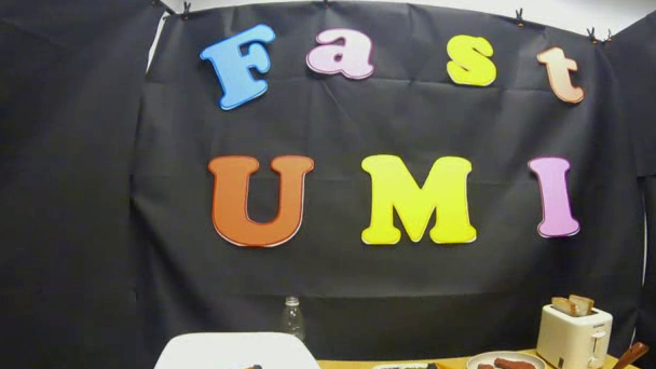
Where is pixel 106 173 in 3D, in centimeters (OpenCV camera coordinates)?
(-66.2, -5.6, 87.3)

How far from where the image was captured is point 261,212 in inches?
39.29

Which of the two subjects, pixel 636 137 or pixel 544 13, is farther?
pixel 544 13

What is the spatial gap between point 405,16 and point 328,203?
83.3cm

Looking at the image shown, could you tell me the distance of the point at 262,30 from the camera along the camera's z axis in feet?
3.698

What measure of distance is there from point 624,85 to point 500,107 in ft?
2.203

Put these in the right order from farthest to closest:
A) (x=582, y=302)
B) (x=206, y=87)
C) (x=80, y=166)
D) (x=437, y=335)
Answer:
(x=206, y=87), (x=437, y=335), (x=80, y=166), (x=582, y=302)

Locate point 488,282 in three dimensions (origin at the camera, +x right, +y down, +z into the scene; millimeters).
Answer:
(476, 324, 904)

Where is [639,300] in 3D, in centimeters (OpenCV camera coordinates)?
(117.4, 46.5, 82.5)

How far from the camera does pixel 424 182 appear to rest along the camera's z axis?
1.001 metres

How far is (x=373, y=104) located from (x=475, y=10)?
0.744m

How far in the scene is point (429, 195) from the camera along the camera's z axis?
0.989m

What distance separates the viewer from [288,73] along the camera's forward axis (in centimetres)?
109.7

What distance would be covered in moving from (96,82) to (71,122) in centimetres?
16.9

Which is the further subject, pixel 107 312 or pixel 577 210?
pixel 577 210

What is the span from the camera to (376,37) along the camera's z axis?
111.0 cm

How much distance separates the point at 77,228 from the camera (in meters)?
0.749

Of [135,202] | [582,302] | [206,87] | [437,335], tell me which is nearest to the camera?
[582,302]

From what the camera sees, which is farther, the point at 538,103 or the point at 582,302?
the point at 538,103

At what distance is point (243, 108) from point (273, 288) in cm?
64.7

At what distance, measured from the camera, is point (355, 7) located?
113.6 centimetres

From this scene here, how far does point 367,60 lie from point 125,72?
2.658 feet

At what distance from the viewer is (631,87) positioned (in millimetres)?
941
